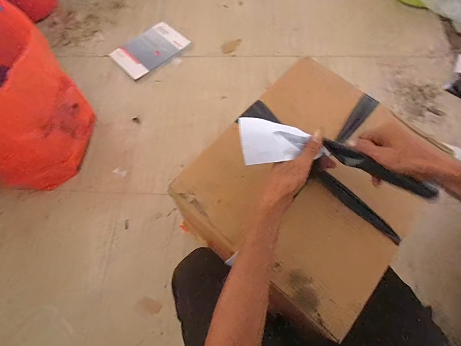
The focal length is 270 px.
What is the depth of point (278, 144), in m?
0.393
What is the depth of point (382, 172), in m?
0.403
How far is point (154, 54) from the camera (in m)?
1.060
